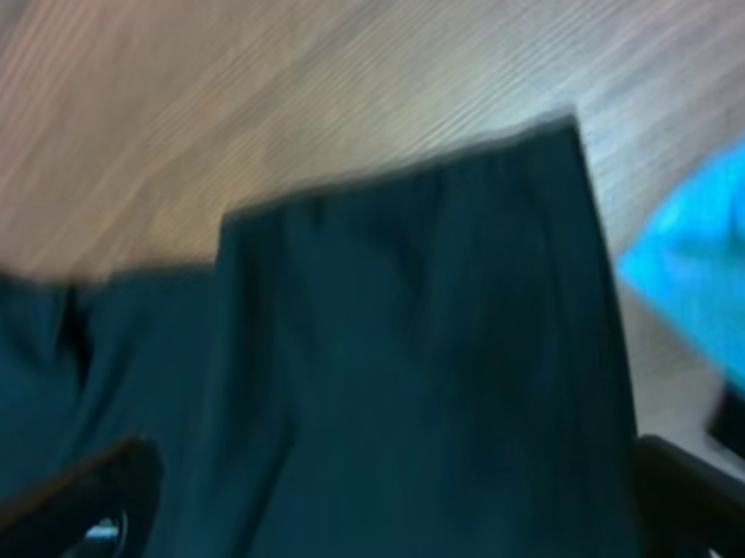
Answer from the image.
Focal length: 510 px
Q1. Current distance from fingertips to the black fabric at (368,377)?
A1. 15.3 centimetres

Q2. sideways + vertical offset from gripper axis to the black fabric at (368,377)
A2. 1.1 centimetres left, then 7.7 centimetres down

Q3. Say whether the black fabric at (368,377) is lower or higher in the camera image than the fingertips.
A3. higher

